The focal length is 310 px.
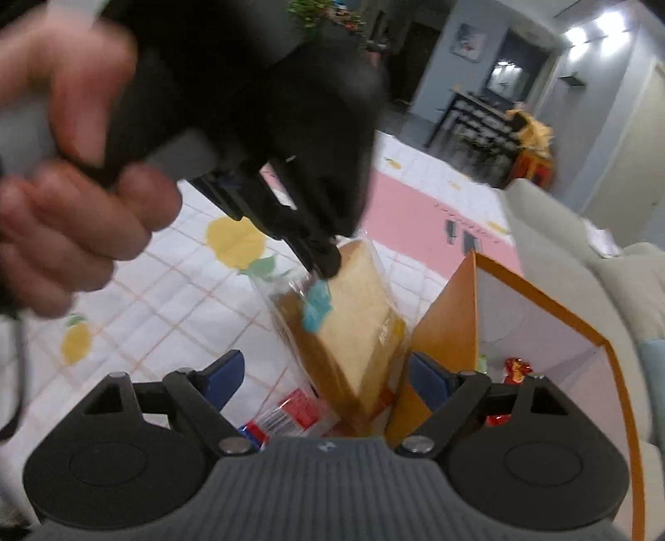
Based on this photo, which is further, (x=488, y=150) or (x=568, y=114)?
(x=488, y=150)

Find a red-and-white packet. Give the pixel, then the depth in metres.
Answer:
(287, 416), 0.203 metres

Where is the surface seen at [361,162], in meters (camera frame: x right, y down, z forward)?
(0.010, -0.038, 0.096)

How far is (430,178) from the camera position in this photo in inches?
28.92

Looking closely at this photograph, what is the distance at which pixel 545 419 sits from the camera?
56mm

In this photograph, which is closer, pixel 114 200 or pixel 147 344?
pixel 114 200

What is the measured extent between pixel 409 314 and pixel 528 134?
9.641 ft

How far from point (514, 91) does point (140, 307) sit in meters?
5.51

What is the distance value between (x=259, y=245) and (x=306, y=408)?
0.623 feet

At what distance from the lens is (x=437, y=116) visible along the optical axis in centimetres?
416.7

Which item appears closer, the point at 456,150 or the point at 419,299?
the point at 419,299

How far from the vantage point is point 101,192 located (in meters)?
0.07

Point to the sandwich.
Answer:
(357,328)

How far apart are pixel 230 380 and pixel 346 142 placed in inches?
3.69

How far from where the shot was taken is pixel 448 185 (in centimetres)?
74.5

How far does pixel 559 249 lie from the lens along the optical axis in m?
0.75

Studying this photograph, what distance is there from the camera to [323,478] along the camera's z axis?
0.151 ft

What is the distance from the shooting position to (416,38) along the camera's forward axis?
3885 millimetres

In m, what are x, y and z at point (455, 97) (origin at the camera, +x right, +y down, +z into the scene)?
(1.297, -1.889, 2.628)

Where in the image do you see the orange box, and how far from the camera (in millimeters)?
(449, 325), 215 millimeters
